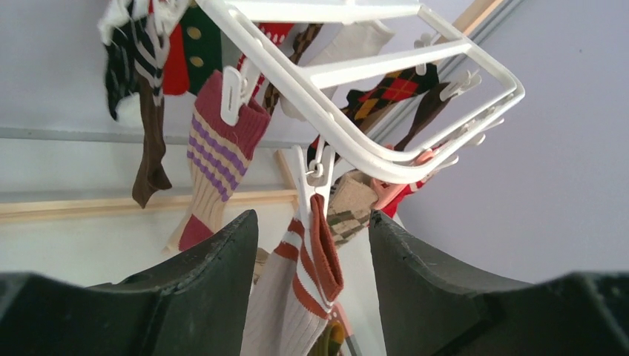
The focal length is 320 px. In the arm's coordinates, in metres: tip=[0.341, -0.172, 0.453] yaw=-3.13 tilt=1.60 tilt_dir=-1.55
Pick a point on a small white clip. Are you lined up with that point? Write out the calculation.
Small white clip: pixel (315, 174)
Where the gripper would land if it went straight down: below the image
Error right in the image ≈ 0.015 m
Error up in the image ≈ 0.051 m
Image right, in the arm's axes = (cos(yaw), sin(yaw)) = (cos(-3.13), sin(-3.13)) = (-1.000, -0.012)
Image up, in the arm's axes = (-sin(yaw), cos(yaw)) = (0.012, -1.000)
Move = error right × image right + error up × image up = 0.015 × (-1.000, -0.012) + 0.051 × (0.012, -1.000) = (-0.014, -0.051) m
Target = tip + move = (0.341, -0.172) + (-0.014, -0.051) = (0.327, -0.223) m
Length of the move = √((-0.014)² + (-0.051)²) = 0.053 m
Lined up (within 0.02 m)? 0.053 ≥ 0.02, so no
